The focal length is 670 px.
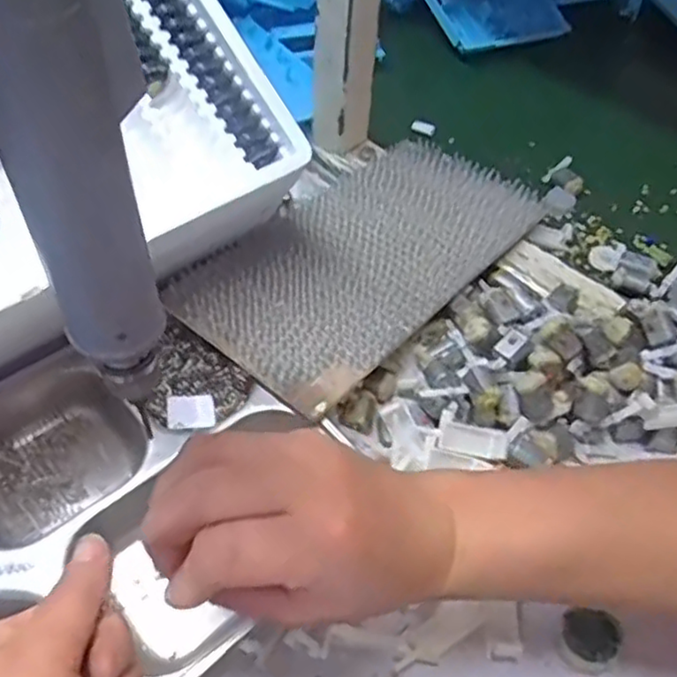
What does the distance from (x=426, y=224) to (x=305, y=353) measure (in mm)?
169

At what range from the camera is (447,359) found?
44.5cm

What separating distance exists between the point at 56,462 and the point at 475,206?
0.369 m

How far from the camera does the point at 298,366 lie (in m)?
0.428

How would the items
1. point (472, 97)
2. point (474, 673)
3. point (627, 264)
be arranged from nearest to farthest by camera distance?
point (474, 673)
point (627, 264)
point (472, 97)

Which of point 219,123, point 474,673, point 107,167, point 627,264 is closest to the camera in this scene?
point 107,167

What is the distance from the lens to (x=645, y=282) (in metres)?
0.527

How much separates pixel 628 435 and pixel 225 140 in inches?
12.70

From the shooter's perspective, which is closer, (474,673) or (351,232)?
(474,673)

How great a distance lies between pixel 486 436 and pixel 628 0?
65.6cm

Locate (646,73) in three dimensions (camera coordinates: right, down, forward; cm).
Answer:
(37.5, -32.2, 81.9)

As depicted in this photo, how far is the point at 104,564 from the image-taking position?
283 mm

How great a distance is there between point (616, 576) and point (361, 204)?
34.4cm

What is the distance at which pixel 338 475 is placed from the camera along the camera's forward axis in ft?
0.813

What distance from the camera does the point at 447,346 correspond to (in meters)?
0.460

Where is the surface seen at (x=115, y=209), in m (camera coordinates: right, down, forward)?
(-0.070, -0.041, 0.212)

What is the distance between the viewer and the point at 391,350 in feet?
1.463

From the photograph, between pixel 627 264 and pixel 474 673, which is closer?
pixel 474 673

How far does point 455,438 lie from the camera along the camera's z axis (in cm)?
41.6

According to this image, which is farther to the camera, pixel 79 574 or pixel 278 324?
pixel 278 324

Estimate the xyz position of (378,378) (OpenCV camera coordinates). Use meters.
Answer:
(0.027, 0.027, 0.457)

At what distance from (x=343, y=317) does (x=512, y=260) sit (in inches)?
6.53

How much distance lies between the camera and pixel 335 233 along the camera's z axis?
20.39 inches
